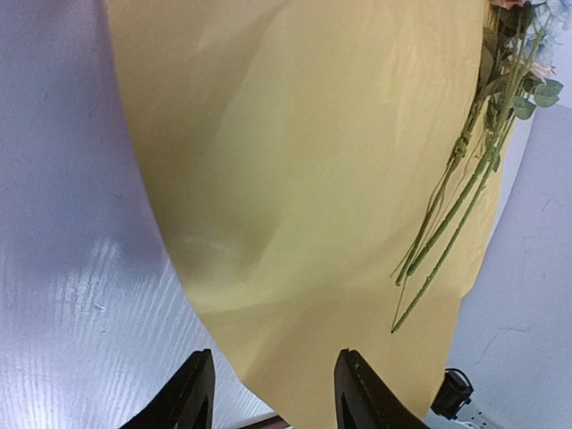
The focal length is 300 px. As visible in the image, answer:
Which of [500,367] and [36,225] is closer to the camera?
[36,225]

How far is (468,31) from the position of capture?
0.198 meters

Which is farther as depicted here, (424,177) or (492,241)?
(492,241)

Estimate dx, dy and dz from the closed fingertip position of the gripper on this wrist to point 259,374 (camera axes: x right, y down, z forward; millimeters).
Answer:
(-13, 60, 92)

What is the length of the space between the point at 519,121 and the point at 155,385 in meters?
0.716

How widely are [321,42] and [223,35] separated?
47mm

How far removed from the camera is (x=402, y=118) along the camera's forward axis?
176mm

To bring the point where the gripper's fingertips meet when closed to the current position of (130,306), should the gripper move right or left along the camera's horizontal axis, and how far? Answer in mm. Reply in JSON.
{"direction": "left", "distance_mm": 61}

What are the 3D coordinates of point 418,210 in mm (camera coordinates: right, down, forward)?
(117, 1, 236)

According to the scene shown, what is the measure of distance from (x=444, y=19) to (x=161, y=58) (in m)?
0.204

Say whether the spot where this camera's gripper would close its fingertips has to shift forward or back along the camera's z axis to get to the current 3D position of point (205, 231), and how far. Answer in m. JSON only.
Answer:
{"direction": "forward", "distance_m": 0.027}

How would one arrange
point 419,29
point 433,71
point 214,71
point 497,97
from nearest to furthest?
1. point 214,71
2. point 419,29
3. point 433,71
4. point 497,97

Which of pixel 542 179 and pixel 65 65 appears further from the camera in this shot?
pixel 542 179

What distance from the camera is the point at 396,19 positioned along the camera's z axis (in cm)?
14.1

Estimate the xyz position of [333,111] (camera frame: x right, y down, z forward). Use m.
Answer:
(0.027, -0.047, 0.139)

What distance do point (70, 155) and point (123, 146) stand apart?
0.059ft

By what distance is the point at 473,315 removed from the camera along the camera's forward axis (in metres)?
0.664

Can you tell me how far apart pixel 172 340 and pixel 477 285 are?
807 mm

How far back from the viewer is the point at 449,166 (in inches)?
9.87

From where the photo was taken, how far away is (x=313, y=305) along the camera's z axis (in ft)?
0.639

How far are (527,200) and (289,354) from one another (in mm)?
789

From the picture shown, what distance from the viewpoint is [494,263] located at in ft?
2.147

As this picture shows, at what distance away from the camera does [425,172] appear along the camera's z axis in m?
0.222

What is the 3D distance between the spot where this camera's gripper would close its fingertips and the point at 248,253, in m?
0.057

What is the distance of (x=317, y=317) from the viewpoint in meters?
0.201

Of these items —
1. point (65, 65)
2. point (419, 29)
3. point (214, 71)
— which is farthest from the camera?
point (419, 29)

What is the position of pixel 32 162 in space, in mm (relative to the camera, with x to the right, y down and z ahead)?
(-74, -14, 70)
